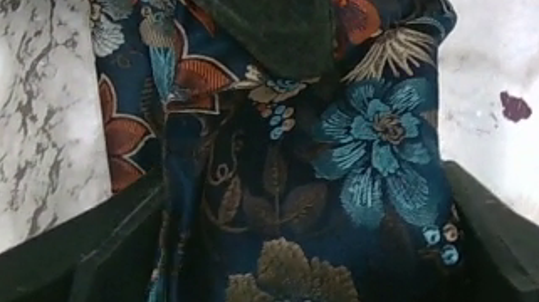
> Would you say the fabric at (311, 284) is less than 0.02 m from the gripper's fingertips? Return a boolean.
False
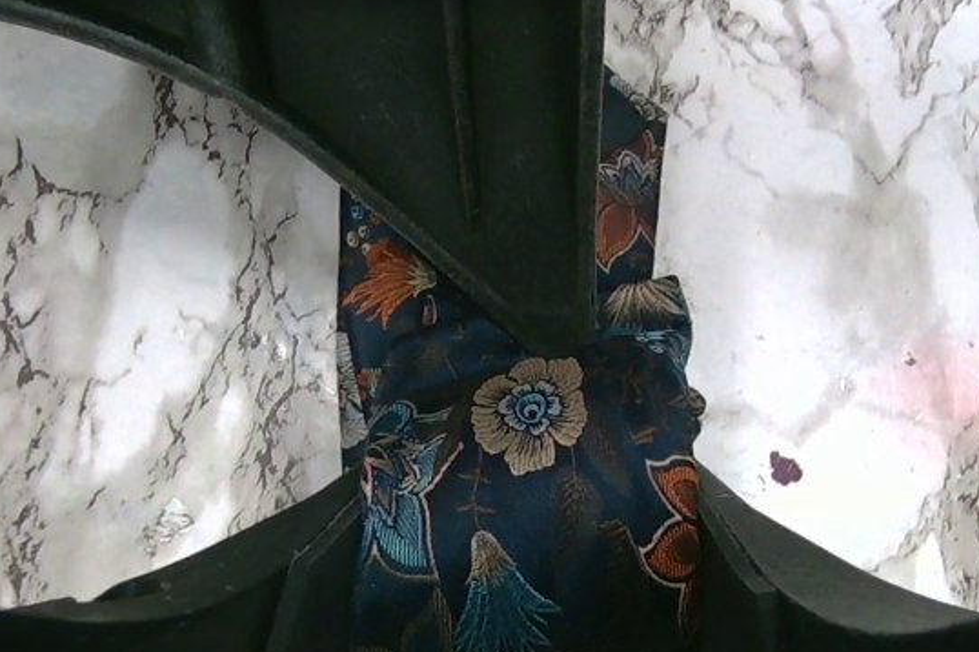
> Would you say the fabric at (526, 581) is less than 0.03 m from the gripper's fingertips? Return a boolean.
False
